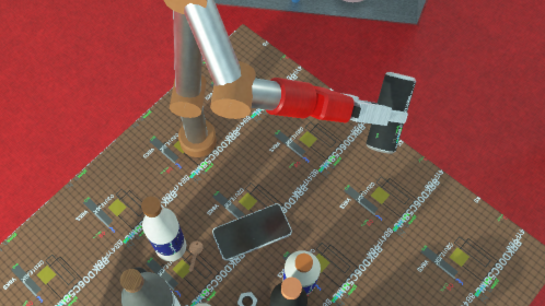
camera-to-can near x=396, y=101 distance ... 102.6 centimetres.
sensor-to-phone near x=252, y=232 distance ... 114.9 centimetres.
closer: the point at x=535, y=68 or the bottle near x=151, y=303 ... The bottle near x=151, y=303.
